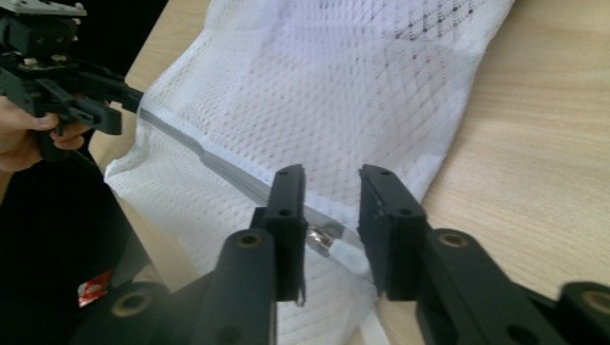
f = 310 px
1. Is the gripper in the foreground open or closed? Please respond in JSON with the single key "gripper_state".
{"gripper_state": "open"}
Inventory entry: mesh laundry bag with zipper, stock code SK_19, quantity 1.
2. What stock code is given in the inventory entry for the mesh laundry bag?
The stock code given is SK_19.
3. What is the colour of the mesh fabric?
The mesh fabric is white.
4. Along the viewing direction, how far away is pixel (202, 155)? Round it.
27cm
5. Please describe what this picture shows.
A white mesh bag with a grey zipper lies on a light wooden surface, with dark gripper fingers in the foreground and a second hand-held gripper at the upper left.
